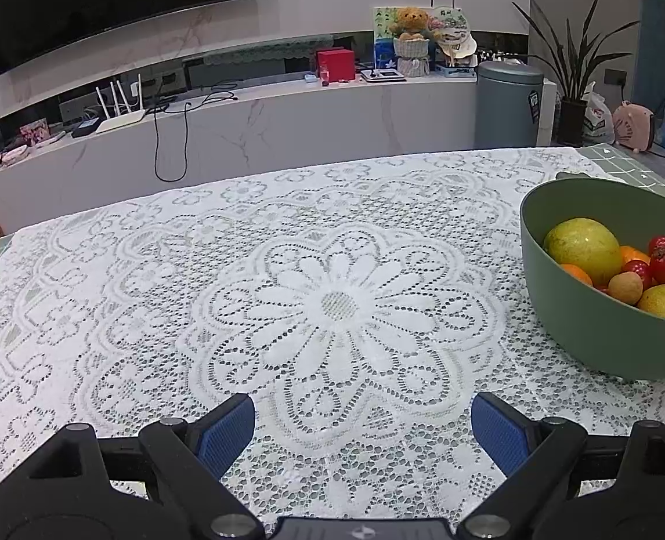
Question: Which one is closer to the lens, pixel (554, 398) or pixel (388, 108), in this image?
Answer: Pixel (554, 398)

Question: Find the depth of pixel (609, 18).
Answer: 1.61 m

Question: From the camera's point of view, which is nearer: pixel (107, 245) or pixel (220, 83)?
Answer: Pixel (107, 245)

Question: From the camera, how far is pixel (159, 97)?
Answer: 1.60 m

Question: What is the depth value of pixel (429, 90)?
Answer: 1.54 m

